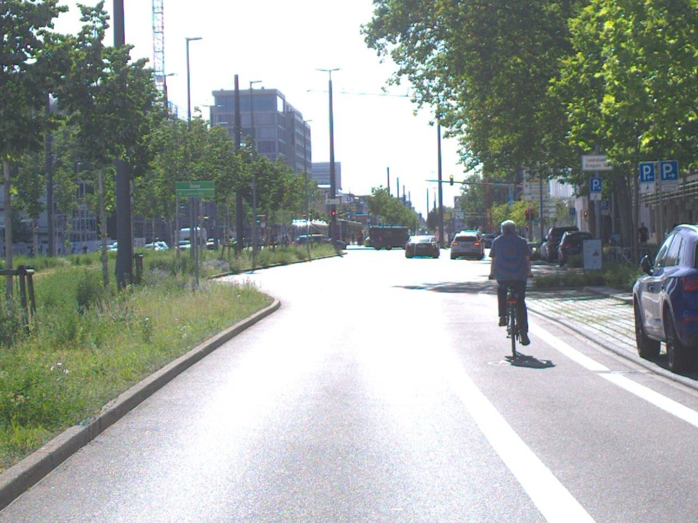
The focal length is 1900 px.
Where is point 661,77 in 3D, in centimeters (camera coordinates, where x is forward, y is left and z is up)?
(3861, -635, 371)

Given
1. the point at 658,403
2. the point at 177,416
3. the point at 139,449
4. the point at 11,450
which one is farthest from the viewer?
the point at 658,403

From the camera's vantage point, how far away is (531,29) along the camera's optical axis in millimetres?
69518

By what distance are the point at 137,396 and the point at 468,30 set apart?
52.5 meters

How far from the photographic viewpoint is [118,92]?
36.7m

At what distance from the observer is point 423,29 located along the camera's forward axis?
69976 millimetres

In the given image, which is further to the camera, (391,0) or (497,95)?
(391,0)

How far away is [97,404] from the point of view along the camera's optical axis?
17168 mm

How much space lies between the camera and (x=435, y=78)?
7265 cm

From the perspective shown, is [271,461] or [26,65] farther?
[26,65]

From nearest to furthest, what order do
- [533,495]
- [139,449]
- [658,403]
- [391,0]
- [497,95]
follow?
[533,495]
[139,449]
[658,403]
[497,95]
[391,0]

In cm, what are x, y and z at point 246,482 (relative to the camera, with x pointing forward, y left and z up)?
(1241, 67, -143)

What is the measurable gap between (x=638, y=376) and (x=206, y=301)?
59.9 ft

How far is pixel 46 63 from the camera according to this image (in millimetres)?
25228

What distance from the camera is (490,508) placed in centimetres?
1121

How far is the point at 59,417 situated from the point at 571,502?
4.74m

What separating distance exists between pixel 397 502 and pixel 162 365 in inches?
427

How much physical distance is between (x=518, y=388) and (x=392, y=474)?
8.02 meters

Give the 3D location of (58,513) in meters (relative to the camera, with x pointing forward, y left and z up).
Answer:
(11.06, 1.69, -1.46)

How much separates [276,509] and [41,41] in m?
16.1

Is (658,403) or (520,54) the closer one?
(658,403)

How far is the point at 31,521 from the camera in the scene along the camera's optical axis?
35.0 ft

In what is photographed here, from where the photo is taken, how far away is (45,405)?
14.6 meters
